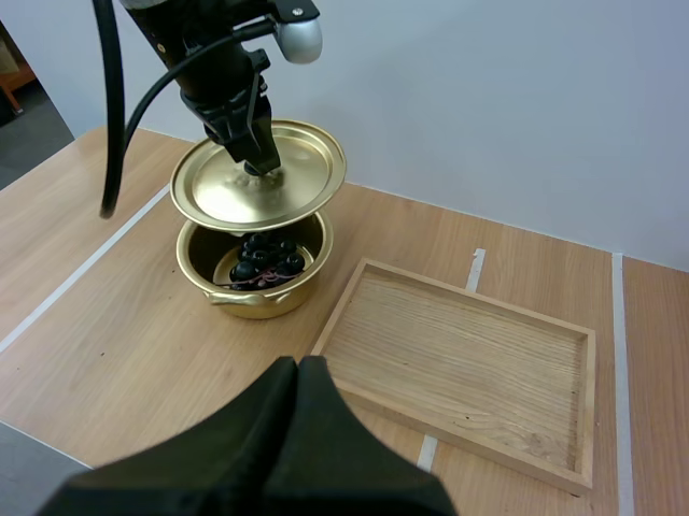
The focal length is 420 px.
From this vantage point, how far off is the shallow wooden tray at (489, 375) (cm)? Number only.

41.6

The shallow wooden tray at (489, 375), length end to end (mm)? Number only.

260

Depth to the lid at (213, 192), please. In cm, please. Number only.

40.1

